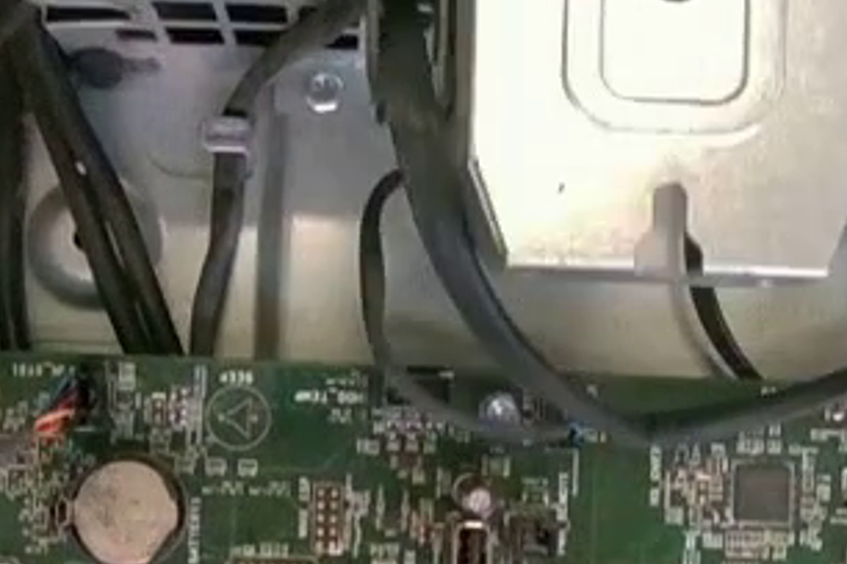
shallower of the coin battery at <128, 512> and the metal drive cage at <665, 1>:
metal drive cage
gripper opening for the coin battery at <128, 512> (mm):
22
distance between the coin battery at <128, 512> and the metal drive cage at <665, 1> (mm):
129
